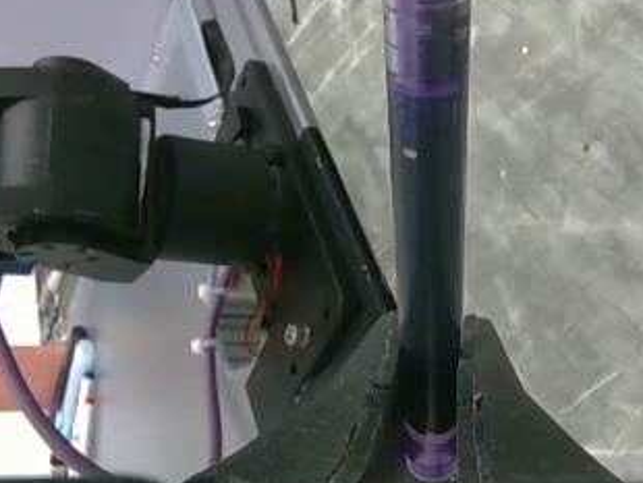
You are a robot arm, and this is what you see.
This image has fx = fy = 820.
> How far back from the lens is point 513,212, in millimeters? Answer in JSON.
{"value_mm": 279}
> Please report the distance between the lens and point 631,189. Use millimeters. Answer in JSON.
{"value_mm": 231}
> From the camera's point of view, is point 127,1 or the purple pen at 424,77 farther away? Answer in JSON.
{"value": "point 127,1"}
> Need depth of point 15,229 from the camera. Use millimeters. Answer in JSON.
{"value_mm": 358}
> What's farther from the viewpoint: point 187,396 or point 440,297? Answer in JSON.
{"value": "point 187,396"}
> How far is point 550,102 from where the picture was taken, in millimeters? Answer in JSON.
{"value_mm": 267}
